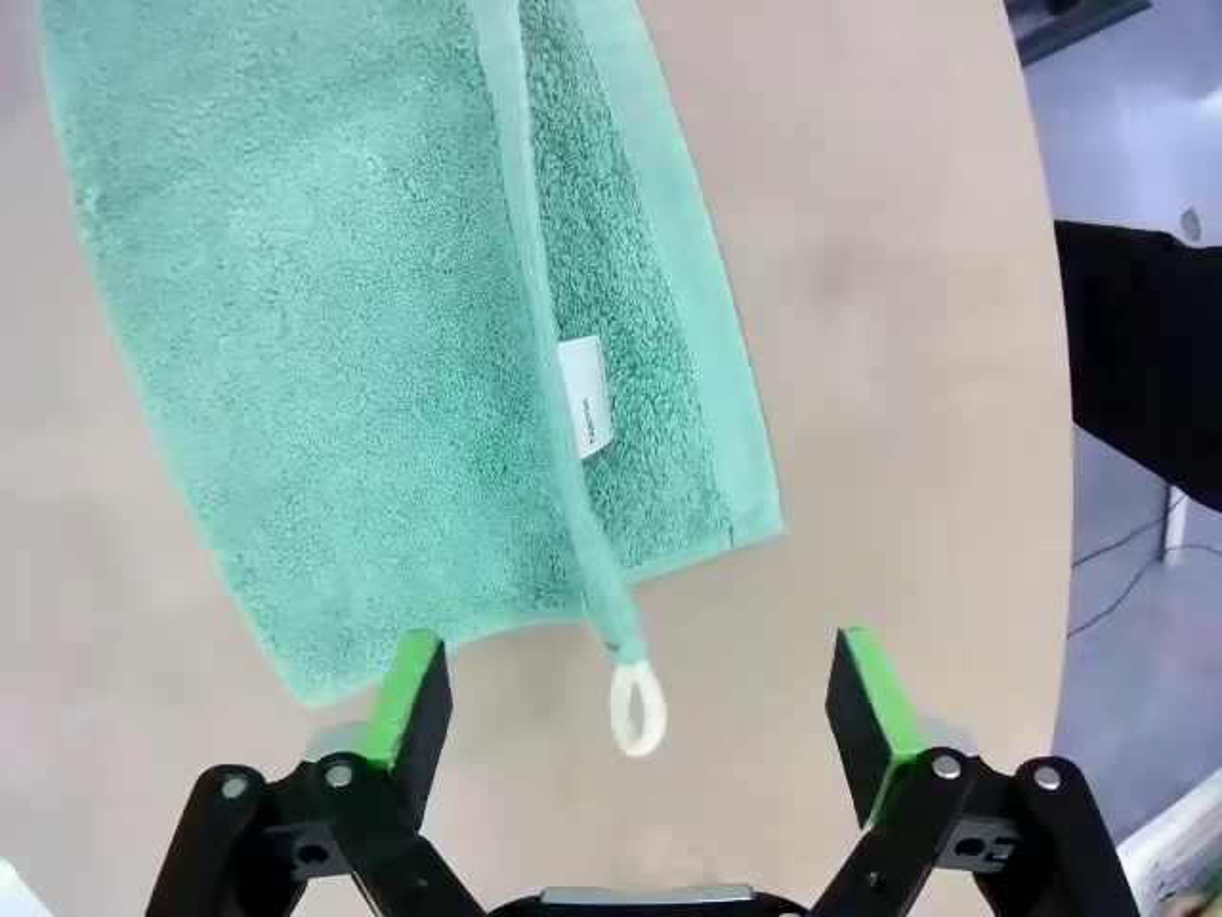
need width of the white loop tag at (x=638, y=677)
around 2.0 cm
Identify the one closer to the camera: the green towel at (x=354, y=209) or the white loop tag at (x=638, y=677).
the green towel
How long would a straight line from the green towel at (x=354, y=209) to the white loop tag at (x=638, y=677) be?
around 17.7 cm
